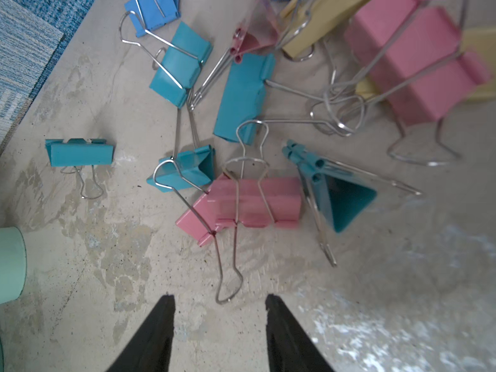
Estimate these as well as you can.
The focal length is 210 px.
(1) The teal binder clip near (243, 98) is fixed in place; which horizontal direction should the pink folding binder clip near (427, 44) be shifted to reach it?
Solution: Left
(2) Versus the teal binder clip near (243, 98), is the pink folding binder clip near (427, 44) closer or farther in camera depth?
Solution: Closer
(3) Does the teal binder clip near (243, 98) measure under 5 cm across?
Solution: Yes
